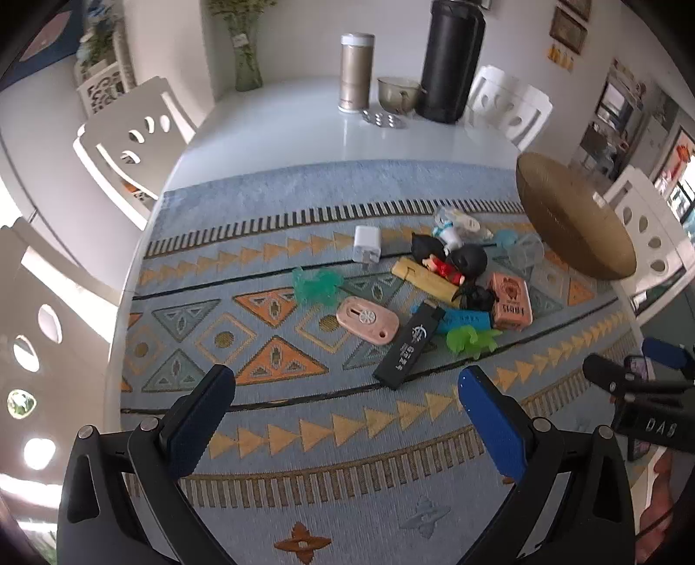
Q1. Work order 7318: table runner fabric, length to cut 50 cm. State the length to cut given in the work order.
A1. 50 cm

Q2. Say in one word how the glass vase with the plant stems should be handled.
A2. Carefully

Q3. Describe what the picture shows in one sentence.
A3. A gripper with two open fingers faces a table covered with a patterned blue cloth, where small colourful objects are piled near a brown bowl, with white chairs around the table.

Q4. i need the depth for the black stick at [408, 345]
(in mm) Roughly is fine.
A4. roughly 211 mm

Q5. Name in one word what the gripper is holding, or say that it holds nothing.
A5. Nothing

